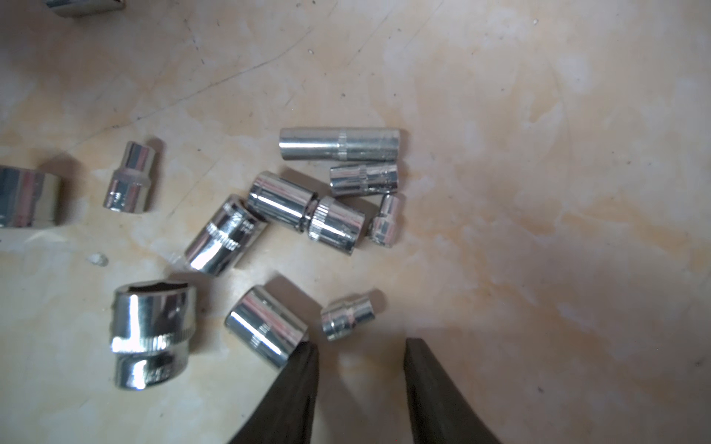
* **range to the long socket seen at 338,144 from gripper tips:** 7.8 cm
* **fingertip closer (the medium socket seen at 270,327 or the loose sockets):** the medium socket
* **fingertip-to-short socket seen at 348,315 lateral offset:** 0.4 cm left
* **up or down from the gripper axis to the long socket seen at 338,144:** up
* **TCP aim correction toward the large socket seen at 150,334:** 6.9 cm left / 1.9 cm up
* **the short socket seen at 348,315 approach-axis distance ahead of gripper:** 0.7 cm
